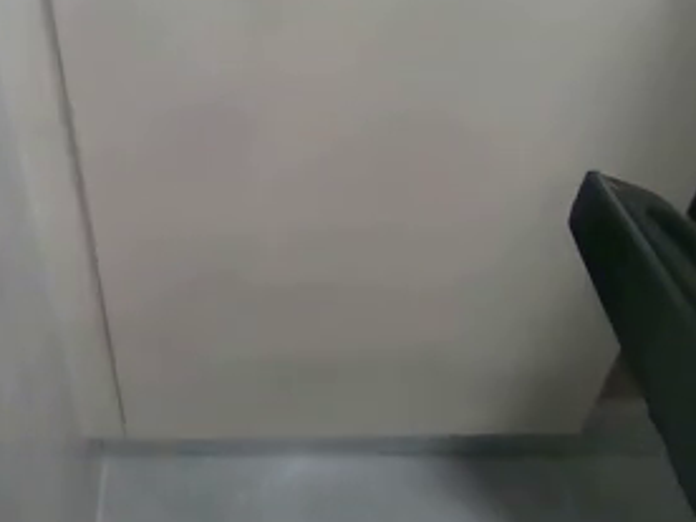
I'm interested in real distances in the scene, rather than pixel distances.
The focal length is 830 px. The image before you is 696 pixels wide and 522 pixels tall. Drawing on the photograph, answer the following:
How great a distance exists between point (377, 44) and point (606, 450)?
540 mm

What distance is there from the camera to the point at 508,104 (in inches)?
20.33

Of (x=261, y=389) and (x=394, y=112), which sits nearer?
(x=394, y=112)

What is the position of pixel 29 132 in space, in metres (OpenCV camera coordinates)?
(-0.198, -0.081, 0.486)

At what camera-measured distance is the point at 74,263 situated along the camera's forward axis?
0.567 meters

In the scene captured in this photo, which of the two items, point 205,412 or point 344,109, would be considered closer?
point 344,109

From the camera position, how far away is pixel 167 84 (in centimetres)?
47.4

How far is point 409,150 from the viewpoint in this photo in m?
0.534

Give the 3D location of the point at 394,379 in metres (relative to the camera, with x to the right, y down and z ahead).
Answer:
(0.036, 0.099, 0.712)

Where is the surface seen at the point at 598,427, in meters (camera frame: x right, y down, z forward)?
(0.229, 0.155, 0.816)

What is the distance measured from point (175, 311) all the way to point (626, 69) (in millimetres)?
347

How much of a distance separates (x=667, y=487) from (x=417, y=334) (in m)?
0.343

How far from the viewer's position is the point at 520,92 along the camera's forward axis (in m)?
0.511

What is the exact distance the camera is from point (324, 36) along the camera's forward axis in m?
0.467

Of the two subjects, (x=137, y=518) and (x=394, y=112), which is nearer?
(x=394, y=112)

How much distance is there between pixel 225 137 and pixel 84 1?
122mm

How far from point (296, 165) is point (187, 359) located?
0.702 ft

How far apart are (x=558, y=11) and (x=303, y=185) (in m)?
0.183

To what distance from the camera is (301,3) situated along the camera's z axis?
45.1cm

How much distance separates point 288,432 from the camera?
0.746m

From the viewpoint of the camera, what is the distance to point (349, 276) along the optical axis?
0.612m
